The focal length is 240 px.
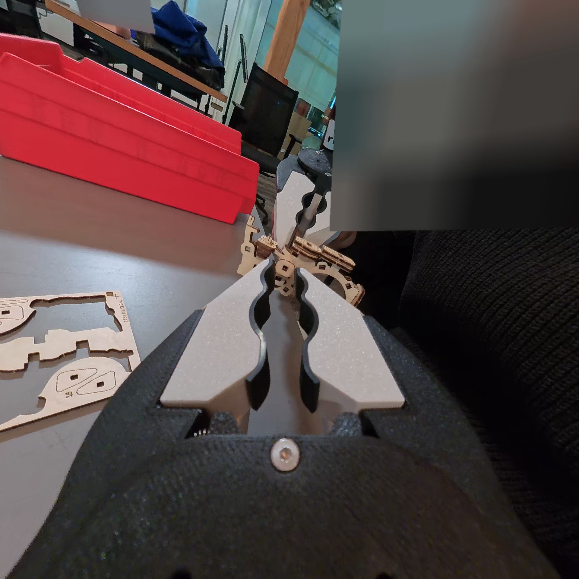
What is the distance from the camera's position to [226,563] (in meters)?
0.038

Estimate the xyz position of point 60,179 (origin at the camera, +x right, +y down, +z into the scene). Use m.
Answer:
(-0.270, -0.130, 0.286)

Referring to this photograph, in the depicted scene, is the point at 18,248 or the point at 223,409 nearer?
the point at 223,409

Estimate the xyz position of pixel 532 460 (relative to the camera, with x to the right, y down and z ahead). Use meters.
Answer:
(0.153, 0.108, 0.154)

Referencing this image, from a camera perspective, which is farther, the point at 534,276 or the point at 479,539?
the point at 534,276

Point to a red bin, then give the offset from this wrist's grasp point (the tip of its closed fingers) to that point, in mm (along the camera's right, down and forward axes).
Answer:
[119, 137], offset (-194, -158, 124)

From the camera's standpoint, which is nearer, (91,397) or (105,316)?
(91,397)

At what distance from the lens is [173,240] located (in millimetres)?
293

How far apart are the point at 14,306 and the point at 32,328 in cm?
2.0

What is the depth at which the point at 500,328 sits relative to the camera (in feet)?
0.571

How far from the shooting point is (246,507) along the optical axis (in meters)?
0.043

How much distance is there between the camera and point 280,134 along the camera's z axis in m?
2.287

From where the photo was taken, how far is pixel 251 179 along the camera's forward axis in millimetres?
341

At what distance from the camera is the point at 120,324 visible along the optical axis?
180mm

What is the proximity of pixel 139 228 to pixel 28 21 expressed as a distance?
391.0 cm

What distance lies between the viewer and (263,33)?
3.923 metres

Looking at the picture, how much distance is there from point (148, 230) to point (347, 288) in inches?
9.82

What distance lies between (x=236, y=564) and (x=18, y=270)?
0.246 metres
